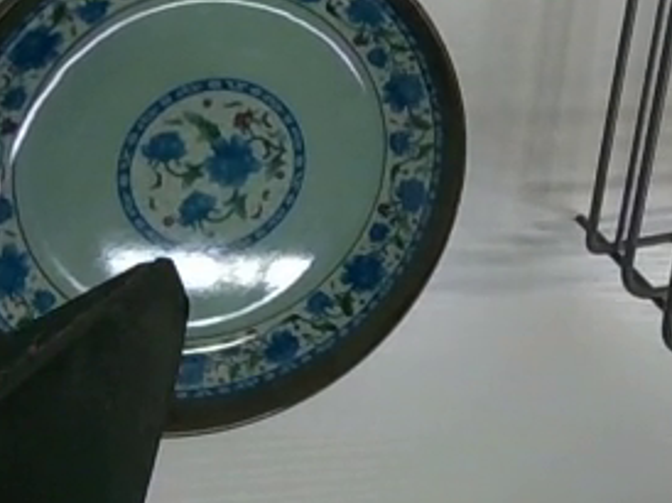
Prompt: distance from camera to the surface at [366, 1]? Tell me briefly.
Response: Estimated at 26.7 centimeters.

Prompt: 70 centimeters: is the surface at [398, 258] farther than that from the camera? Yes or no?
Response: no

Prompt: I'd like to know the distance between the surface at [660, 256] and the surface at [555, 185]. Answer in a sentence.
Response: The distance is about 6.8 centimeters.

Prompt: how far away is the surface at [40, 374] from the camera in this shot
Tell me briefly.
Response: Around 10.9 centimeters.

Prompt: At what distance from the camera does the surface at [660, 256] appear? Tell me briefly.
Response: Depth: 37.2 centimeters.

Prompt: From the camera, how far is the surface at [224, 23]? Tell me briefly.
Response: Around 26.0 centimeters.

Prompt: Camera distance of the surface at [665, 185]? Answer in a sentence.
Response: It's about 35.8 centimeters away.

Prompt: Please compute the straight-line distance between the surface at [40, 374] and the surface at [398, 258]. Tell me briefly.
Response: 20.8 centimeters

